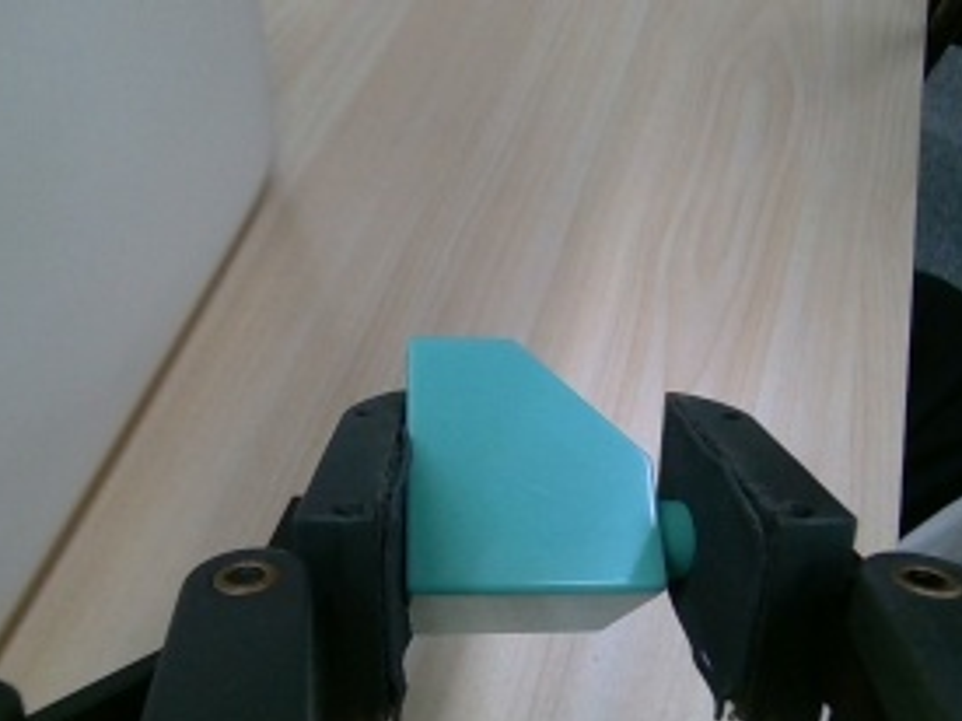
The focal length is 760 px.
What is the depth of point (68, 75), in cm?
11.1
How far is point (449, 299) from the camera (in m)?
0.215
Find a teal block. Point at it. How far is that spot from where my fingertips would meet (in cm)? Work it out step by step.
Where the fingertips would meet: pixel (543, 470), depth ≈ 11.4 cm
Teal block: pixel (533, 533), depth ≈ 9.1 cm
Forward = object depth - fingertip depth = 9.1 - 11.4 = -2.3 cm
Right of the fingertips ≈ -0.3 cm
Down from the fingertips ≈ 0.6 cm
Total distance = √(forward² + right² + down²) = √((-2.3)² + (-0.3)² + 0.6²) = 2.4 cm
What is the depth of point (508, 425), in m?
0.099
